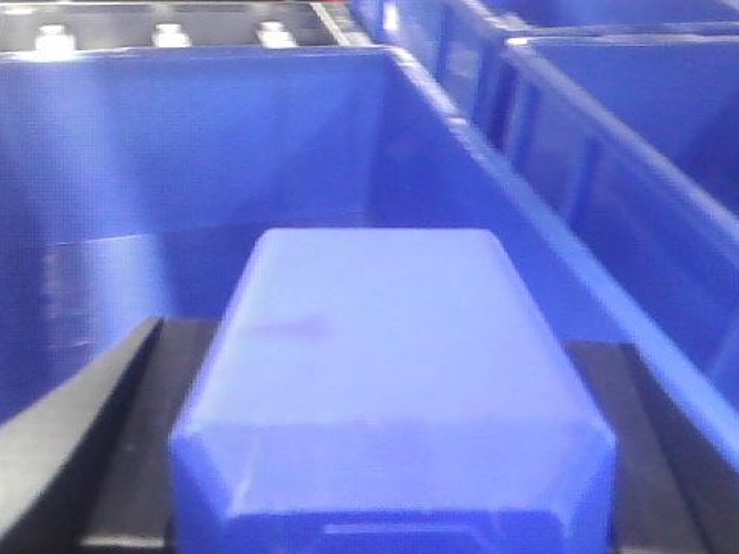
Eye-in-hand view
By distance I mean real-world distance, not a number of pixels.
Input: What is the Euclidean distance between the point at (719, 548) and the point at (387, 534)?
Output: Somewhere around 1.3 inches.
Input: Give a pixel on a blue bin, and its distance along the optical axis in inches. Write "missing" for anything that's not in the picture.
Output: (206, 148), 25.0 inches
Input: please estimate depth for the point at (512, 133)
Output: 27.7 inches.
